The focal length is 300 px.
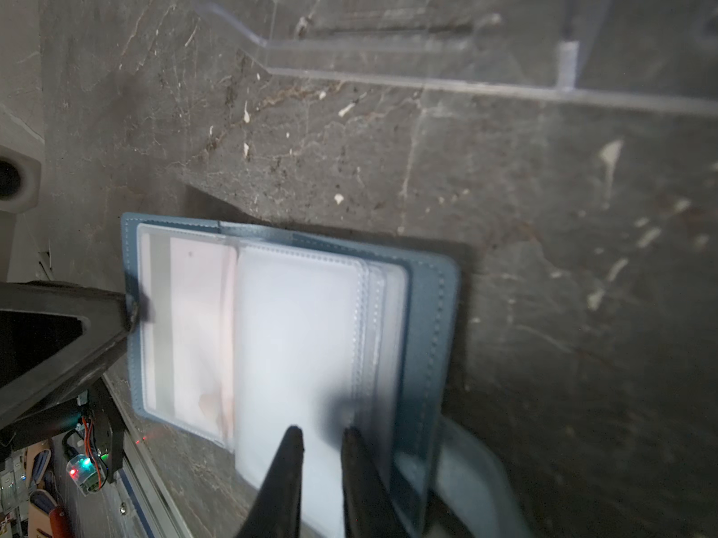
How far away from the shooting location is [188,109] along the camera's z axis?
0.149m

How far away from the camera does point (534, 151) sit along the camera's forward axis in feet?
0.233

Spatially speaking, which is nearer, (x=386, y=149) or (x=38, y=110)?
(x=386, y=149)

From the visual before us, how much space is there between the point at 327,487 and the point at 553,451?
0.069 meters

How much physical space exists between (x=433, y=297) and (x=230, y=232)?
92 millimetres

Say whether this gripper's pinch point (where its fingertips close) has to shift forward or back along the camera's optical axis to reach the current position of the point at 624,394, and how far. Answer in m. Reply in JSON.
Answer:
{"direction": "back", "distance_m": 0.027}

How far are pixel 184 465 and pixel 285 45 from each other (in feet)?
0.754

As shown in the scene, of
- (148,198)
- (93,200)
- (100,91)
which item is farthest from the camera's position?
(93,200)

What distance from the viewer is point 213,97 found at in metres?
0.136

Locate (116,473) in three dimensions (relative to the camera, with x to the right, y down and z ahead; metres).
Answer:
(-0.231, 0.183, 0.261)

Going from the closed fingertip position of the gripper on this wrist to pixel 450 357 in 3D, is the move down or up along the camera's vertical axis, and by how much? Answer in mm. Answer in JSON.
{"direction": "up", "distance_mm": 28}

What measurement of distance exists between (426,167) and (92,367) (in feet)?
0.598

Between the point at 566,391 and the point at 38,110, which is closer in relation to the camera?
the point at 566,391

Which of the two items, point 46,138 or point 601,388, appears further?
point 46,138

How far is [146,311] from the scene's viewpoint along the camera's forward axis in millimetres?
148

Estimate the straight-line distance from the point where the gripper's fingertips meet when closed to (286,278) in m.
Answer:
0.051

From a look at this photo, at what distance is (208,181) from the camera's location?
14.4cm

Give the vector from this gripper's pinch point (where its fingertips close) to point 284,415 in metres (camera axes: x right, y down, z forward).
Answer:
(-0.016, 0.001, 0.017)

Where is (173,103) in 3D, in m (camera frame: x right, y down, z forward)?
(-0.103, -0.086, 0.157)

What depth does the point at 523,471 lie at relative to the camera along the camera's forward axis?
0.254 feet

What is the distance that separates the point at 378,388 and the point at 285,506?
0.036 m

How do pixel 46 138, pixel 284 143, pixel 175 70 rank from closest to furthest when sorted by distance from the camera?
pixel 284 143 → pixel 175 70 → pixel 46 138

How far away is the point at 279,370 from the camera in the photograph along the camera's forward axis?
4.32 inches

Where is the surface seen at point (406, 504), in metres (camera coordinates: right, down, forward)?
(0.013, 0.063, 0.088)

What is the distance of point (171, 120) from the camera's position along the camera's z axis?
160 millimetres

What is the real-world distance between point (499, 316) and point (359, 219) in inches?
1.84

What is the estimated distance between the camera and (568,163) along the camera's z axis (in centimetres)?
6.8
